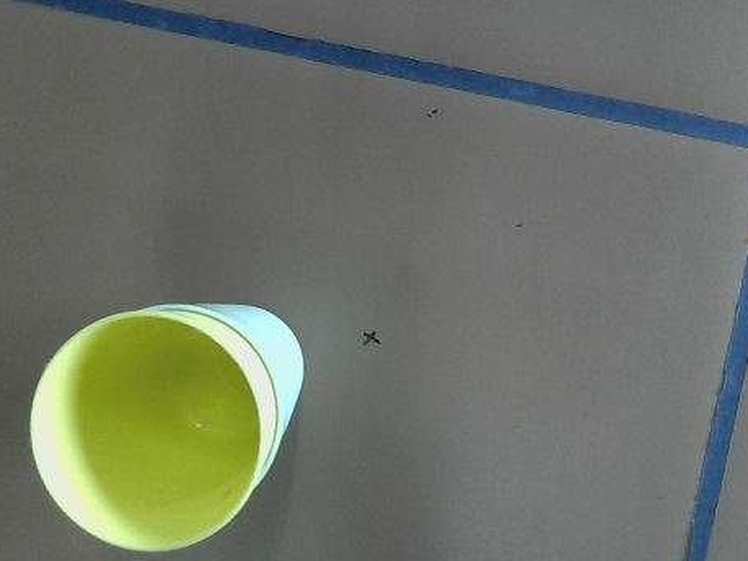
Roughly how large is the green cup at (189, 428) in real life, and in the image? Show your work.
Physical size ≈ 8.0 cm
Edge pixels: (31, 428), (284, 428)
Size in the image = 284 − 31 = 253 px
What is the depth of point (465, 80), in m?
0.341
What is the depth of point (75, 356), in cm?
25.4
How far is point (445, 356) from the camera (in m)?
0.343
